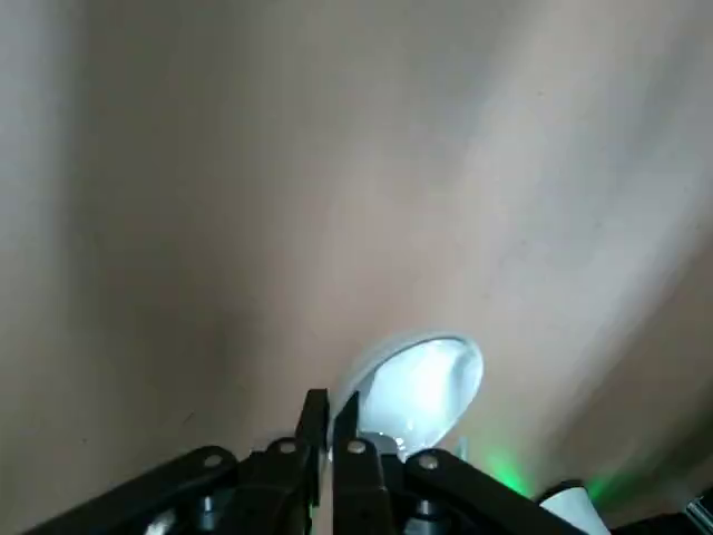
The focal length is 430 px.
The difference in camera distance, the surface at [502, 340] minus the white crucible seen at [420, 386], is 317 millimeters.
The difference in camera distance, the surface at [383, 269] minus the surface at [393, 370], is 212 millimeters.
The difference in camera distance, the surface at [557, 61] minus the surface at [101, 216], is 50 millimeters.
The difference in camera distance, the surface at [615, 396] minus the surface at [38, 110], is 424 millimeters.
